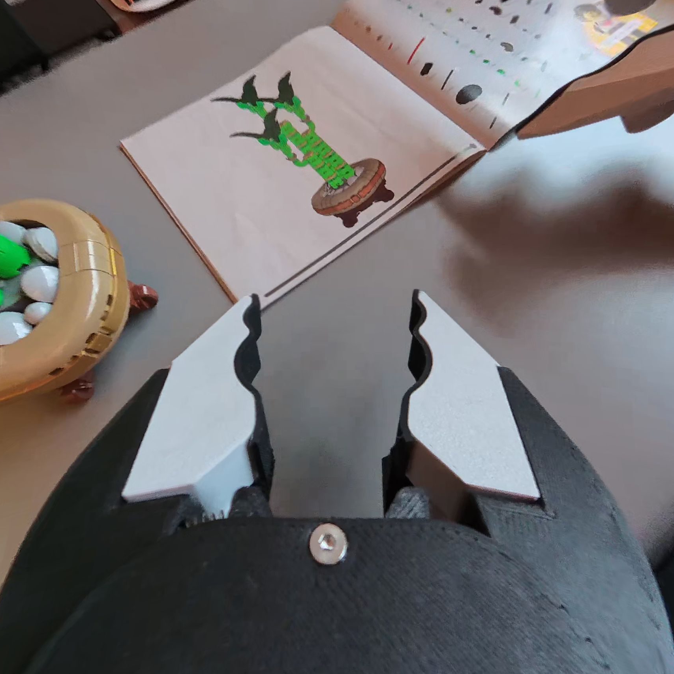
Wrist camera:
**Question:** Please verify whether the lens is less than 0.06 meters from the spot at pixel 258,317.
**Answer:** No.

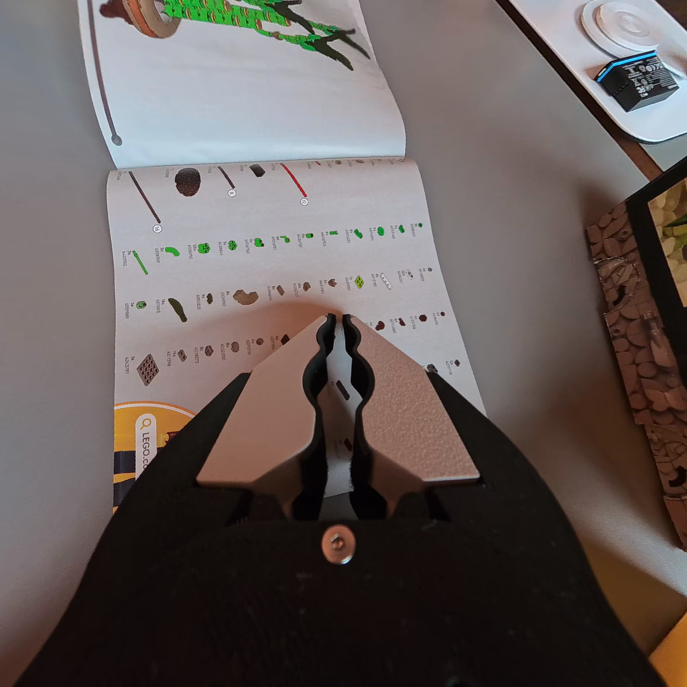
**Question:** Please verify whether the lens is less than 0.23 meters from the spot at pixel 394,313.
**Answer:** Yes.

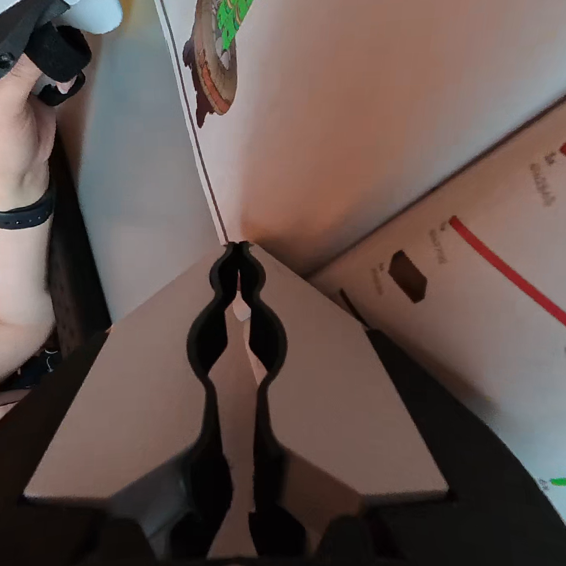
**Question:** Please verify whether the lens is less than 0.3 meters from the spot at pixel 175,197.
**Answer:** Yes.

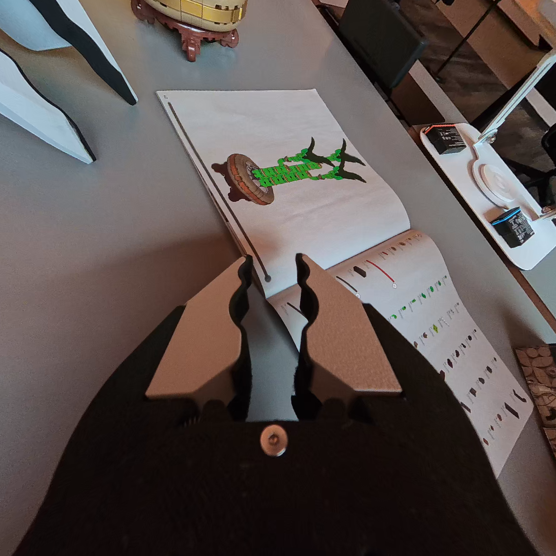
**Question:** Please verify whether the lens is less than 0.5 meters from the spot at pixel 212,35.
**Answer:** Yes.

